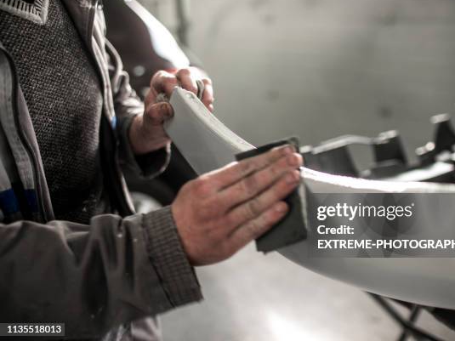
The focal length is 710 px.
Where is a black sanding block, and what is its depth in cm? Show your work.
Pixel: (292, 217)
Edge pixels: (275, 142), (287, 245)
Size in pixels = sqrt((287 - 275)^2 + (245 - 142)^2) = 104 px
True size: about 11.4 cm
Depth = focal length * true size / size in pixels = 710 * 11.4 / 104 = 77.8 cm
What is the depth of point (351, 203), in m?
0.873
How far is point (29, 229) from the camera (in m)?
0.838
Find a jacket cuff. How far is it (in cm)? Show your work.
Pixel: (170, 258)
Edge pixels: (153, 211), (187, 303)
Size in pixels = sqrt((187 - 153)^2 + (303 - 211)^2) = 98 px
True size: about 11.3 cm
Depth = focal length * true size / size in pixels = 710 * 11.3 / 98 = 81.9 cm
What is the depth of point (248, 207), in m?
0.773
